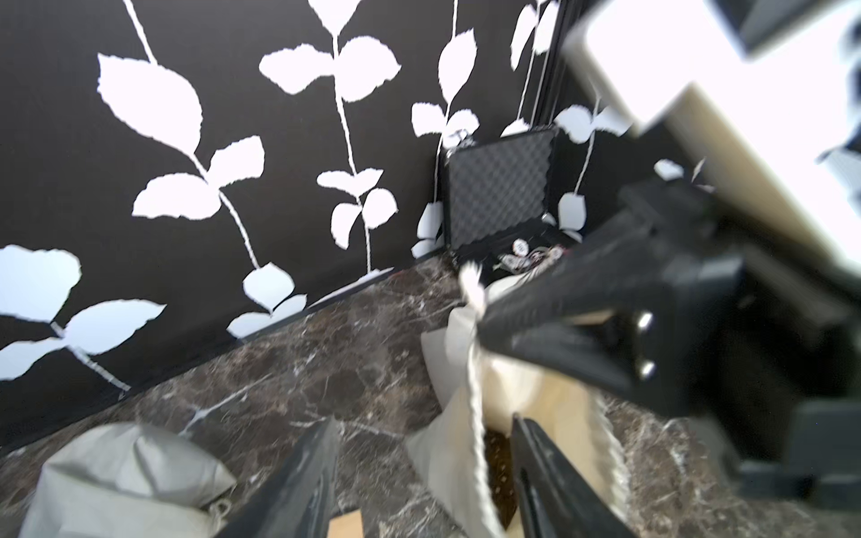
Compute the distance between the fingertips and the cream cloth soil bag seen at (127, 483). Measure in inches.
15.2 in
